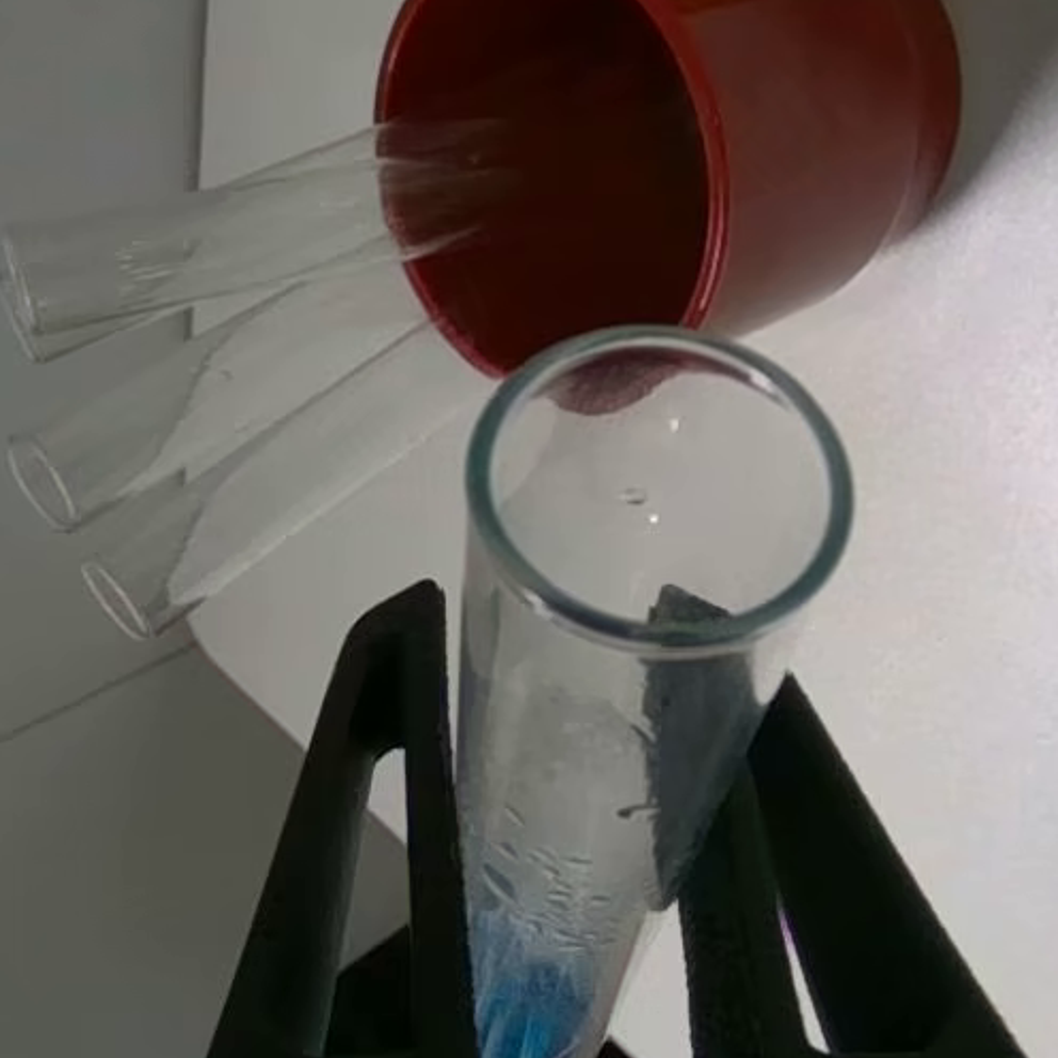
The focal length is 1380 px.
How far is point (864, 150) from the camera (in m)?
0.243
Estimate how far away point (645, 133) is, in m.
0.284
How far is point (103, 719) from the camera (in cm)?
62.2
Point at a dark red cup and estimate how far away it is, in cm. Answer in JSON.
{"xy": [698, 67], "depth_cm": 20.7}
